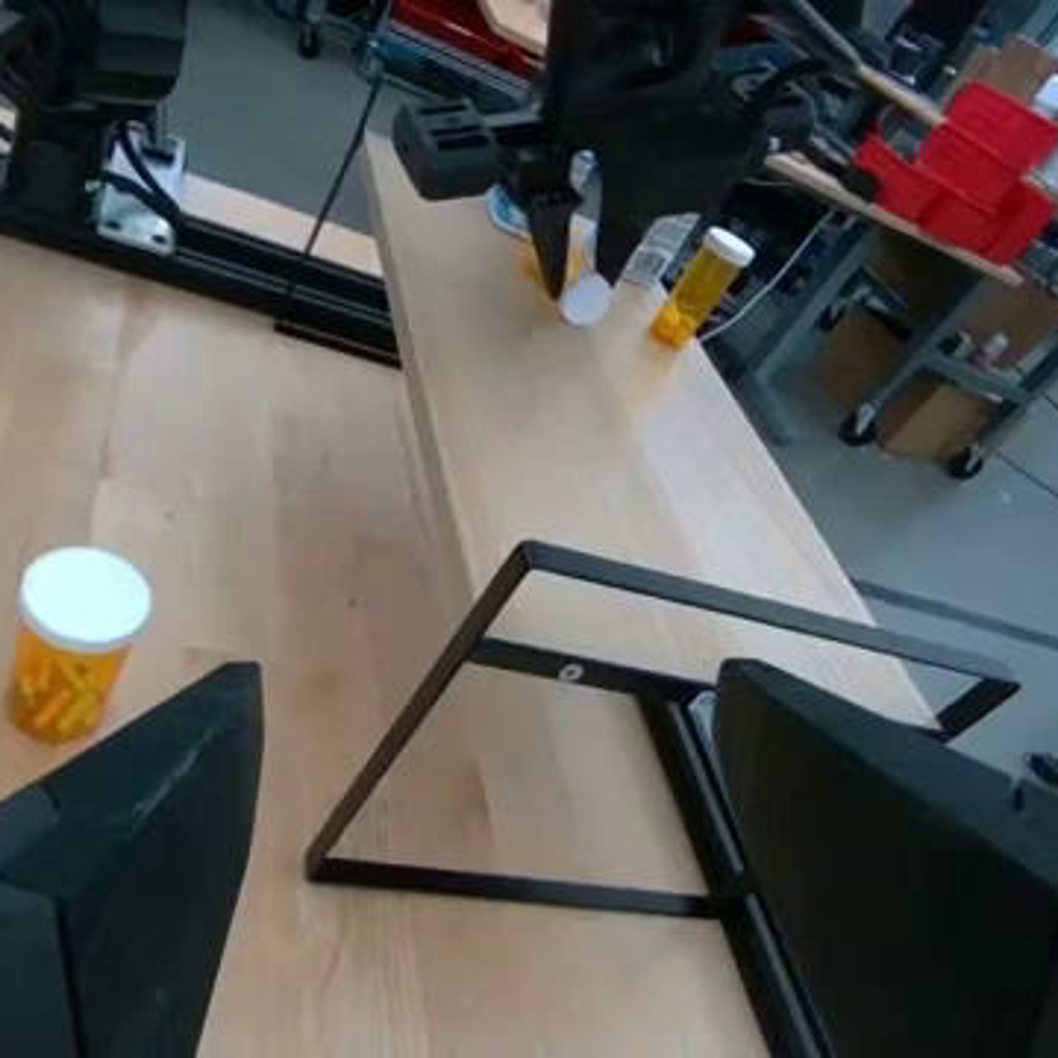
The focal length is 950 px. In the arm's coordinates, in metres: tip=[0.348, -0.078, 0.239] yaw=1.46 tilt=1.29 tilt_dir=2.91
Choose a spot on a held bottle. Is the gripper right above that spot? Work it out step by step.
Held bottle: pixel (583, 286)
Going straight down, the gripper lands: below the picture
Offset right in the picture ≈ 0.120 m
Offset up in the picture ≈ 0.378 m
Picture right, in the arm's axes = (cos(yaw), sin(yaw)) = (cos(1.46), sin(1.46)) = (0.111, 0.994)
Picture up, in the arm's axes = (-sin(yaw), cos(yaw)) = (-0.994, 0.111)
Move = offset right · picture right + offset up · picture up = 0.120 · (0.111, 0.994) + 0.378 · (-0.994, 0.111) = (-0.362, 0.161) m
Target = tip + move = (0.348, -0.078) + (-0.362, 0.161) = (-0.014, 0.083) m
Length of the move = √((-0.362)² + 0.161²) = 0.396 m
Lined up (within 0.02 m)? 0.396 ≥ 0.02, so no
